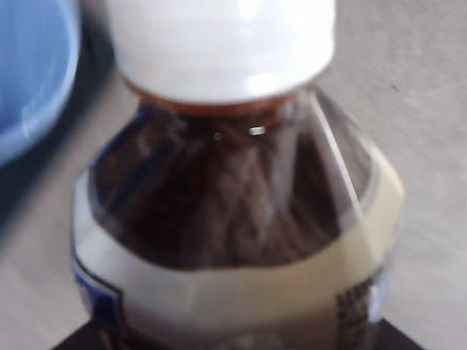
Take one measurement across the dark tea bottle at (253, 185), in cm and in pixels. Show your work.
Physical size ~ 21.6 cm
Endpoints: (76, 185), (400, 185)
Size in pixels = 400 - 76 = 324 px
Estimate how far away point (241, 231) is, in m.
0.07
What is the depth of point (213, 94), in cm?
9.9
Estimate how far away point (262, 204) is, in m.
0.08
